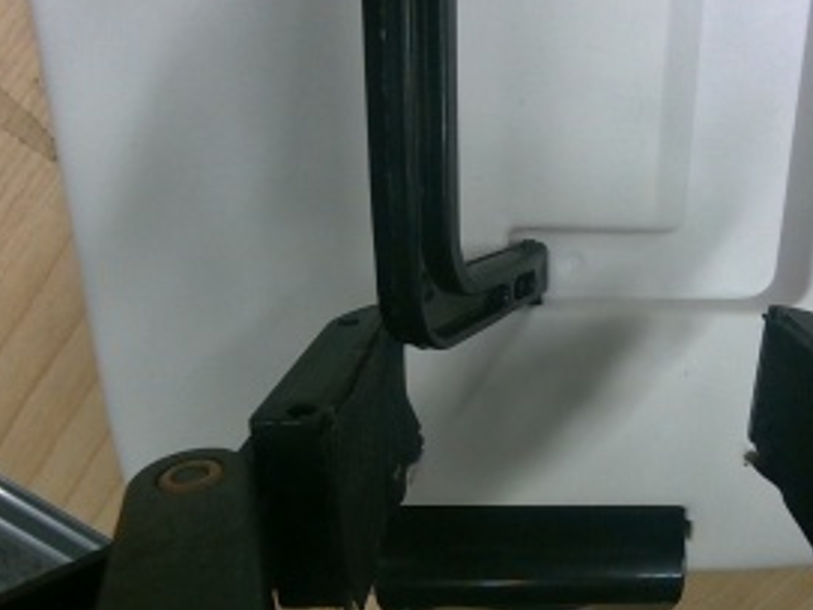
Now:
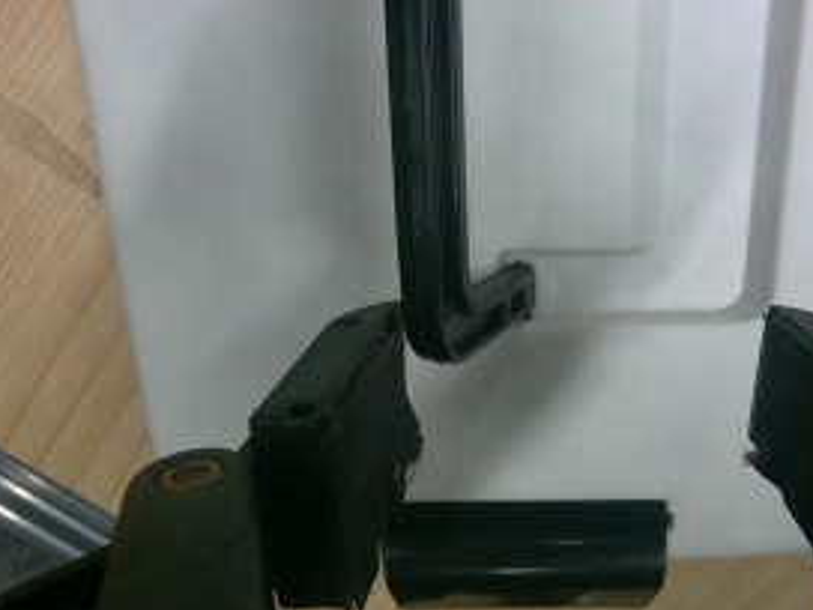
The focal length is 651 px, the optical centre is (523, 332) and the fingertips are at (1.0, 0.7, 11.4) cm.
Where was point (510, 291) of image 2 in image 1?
[516, 272]
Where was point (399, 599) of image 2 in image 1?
out of view
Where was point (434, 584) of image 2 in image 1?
[429, 596]
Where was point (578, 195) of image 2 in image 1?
[596, 168]
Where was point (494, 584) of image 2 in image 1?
[495, 596]
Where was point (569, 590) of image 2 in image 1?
[575, 604]
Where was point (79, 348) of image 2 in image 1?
[33, 332]
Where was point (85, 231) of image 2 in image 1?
[38, 202]
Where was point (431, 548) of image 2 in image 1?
[428, 557]
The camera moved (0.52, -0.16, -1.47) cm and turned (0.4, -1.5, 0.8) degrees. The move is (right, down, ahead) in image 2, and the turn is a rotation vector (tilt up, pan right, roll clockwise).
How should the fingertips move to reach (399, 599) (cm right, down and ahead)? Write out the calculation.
Match in image 1: out of view, so can't triangulate
Estimated depth ≈ 15.9 cm
Right of the camera = (x - centre x) × depth / focal length = (399 - 523) × 15.9 / 651 = -3.0 cm
Down from the camera = (y - centre y) × depth / focal length = (599 - 332) × 15.9 / 651 = 6.5 cm
From the fingertips = (right, down, depth) - fingertips = (-3.0, 6.5, 15.9) - (1.0, 0.7, 11.4) = (-4.0, 5.8, 4.5) cm
If I closed now, would that point be between the fingertips? no
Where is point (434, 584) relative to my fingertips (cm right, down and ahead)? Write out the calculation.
Match in image 1: (429, 596)
Lens distortion: small
With the camera's turn undone = (429, 596) rotated by (-0.4, 1.5, -0.8) degrees = (450, 602)
Disparity in y = 602 - 584 = 18 px
Pixels from centre = 602 - 332 = 270 px
Depth = (focal length × move down - pixels from centre × move ahead) / disparity = (651 × (-0.16) - 270 × (-1.47)) / 18 = (-104.16 - (-396.9)) / 18 = 292.74 / 18 = 16.3 cm
Right of the camera = (x - centre x) × depth / focal length = (434 - 523) × 16.3 / 651 = -2.2 cm
Down from the camera = (y - centre y) × depth / focal length = (584 - 332) × 16.3 / 651 = 6.3 cm
From the fingertips = (right, down, depth) - fingertips = (-2.2, 6.3, 16.3) - (1.0, 0.7, 11.4) = (-3.2, 5.6, 4.9) cm
If I closed now, would that point be between the fingertips? no
